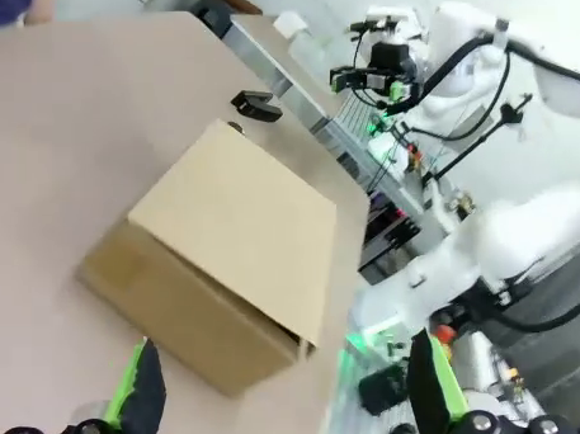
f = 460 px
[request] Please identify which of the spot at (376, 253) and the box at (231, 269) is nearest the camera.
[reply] the box at (231, 269)
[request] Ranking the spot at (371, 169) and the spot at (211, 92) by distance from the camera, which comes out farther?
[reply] the spot at (371, 169)
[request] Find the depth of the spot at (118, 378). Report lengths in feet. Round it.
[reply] ~1 ft
